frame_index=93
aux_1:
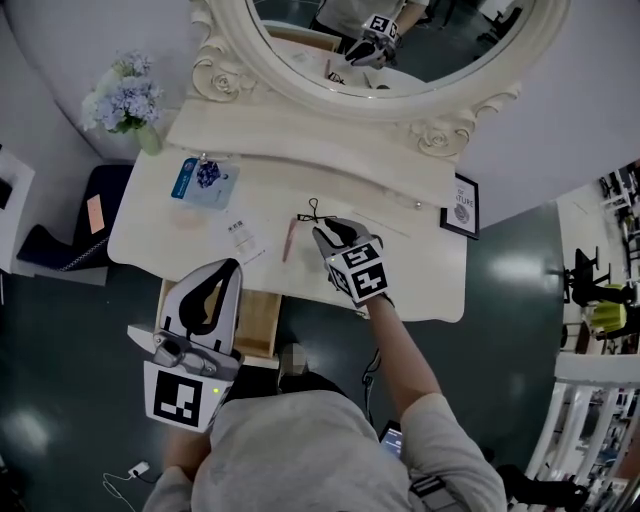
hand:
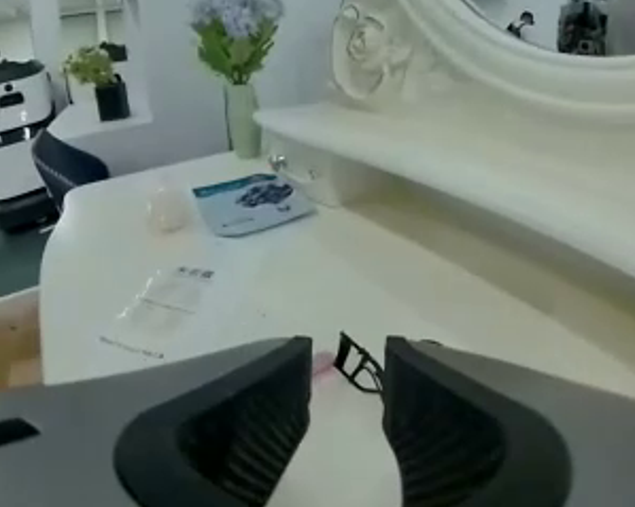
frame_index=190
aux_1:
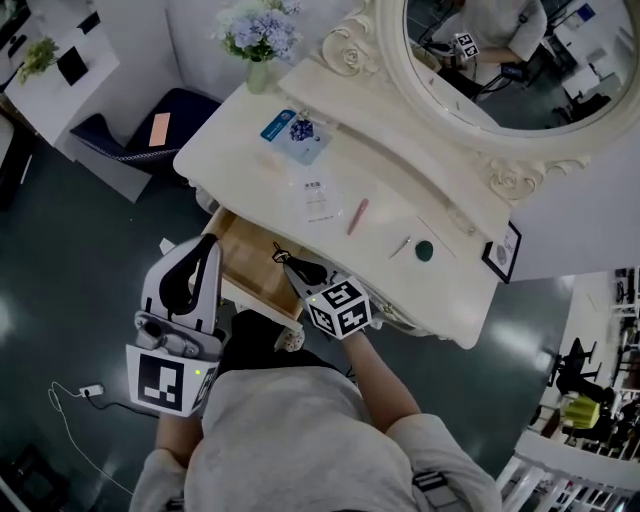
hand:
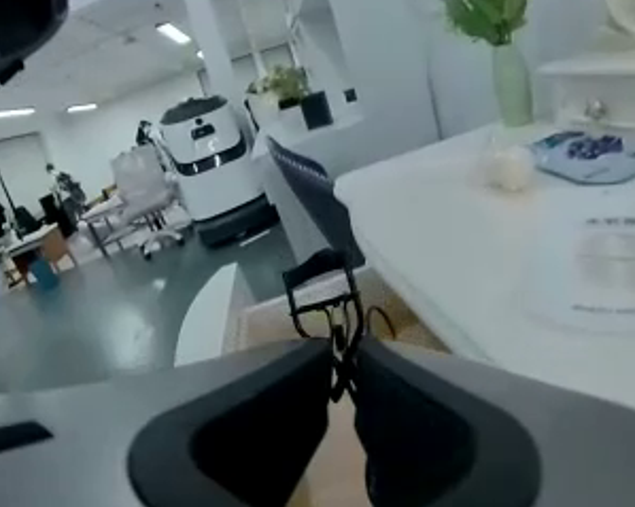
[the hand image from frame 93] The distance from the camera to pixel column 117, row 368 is 19.6 cm.
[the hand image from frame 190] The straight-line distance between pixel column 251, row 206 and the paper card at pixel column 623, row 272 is 234.4 cm.
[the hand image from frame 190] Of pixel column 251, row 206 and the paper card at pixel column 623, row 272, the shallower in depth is the paper card at pixel column 623, row 272.
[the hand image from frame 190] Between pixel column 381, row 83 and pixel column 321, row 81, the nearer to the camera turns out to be pixel column 381, row 83.
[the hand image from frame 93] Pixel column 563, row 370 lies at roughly 17.4 cm from the camera.
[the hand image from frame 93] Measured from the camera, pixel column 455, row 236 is 30.9 cm away.
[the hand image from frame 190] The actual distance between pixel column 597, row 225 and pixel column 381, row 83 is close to 83.5 cm.
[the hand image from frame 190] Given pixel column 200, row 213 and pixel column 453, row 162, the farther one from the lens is pixel column 200, row 213.
